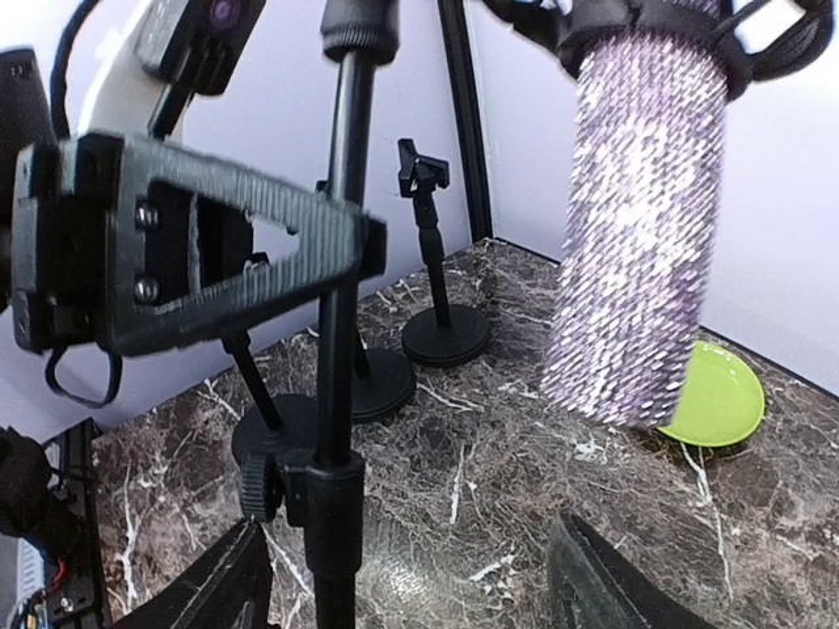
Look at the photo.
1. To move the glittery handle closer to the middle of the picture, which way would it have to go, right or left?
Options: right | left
left
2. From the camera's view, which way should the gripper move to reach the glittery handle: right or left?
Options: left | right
right
